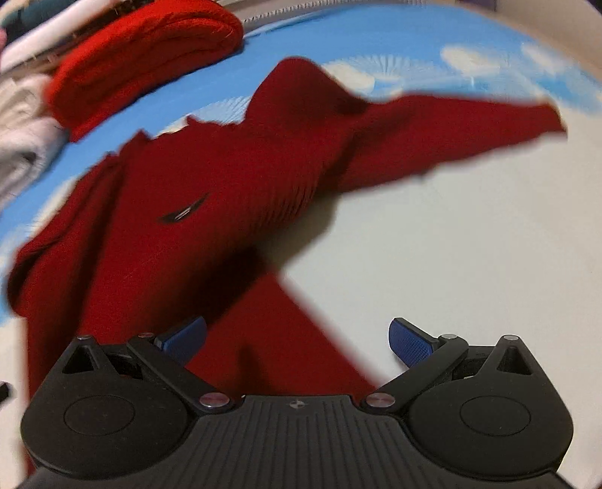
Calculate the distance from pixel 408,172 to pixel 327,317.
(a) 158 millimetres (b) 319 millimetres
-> (a) 158 millimetres
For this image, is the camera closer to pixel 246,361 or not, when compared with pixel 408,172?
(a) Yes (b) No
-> (a) Yes
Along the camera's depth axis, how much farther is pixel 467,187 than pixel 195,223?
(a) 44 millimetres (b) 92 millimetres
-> (a) 44 millimetres
